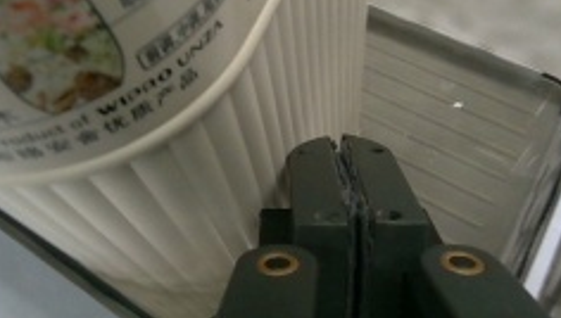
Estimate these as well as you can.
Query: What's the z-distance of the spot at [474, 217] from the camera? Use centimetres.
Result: I'd estimate 17.2 centimetres.
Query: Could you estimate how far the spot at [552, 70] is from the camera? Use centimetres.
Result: I'd say 18.8 centimetres.
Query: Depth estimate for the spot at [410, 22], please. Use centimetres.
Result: Somewhere near 21.0 centimetres.
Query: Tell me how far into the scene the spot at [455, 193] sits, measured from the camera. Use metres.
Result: It's roughly 0.176 metres from the lens.
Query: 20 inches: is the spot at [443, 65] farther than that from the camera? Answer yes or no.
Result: no
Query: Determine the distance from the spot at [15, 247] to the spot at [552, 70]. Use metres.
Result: Approximately 0.203 metres.
